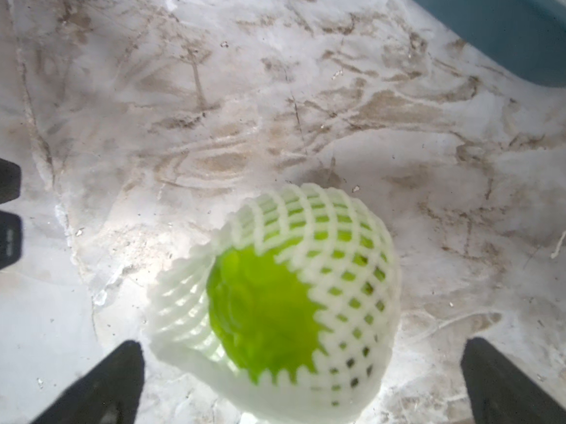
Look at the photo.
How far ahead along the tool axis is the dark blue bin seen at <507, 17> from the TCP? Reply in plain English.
7.9 centimetres from the fingertips.
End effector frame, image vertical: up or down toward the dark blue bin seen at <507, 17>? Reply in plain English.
Up in the wrist-cam view.
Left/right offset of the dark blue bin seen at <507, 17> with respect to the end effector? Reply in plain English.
Just about 7.9 centimetres right.
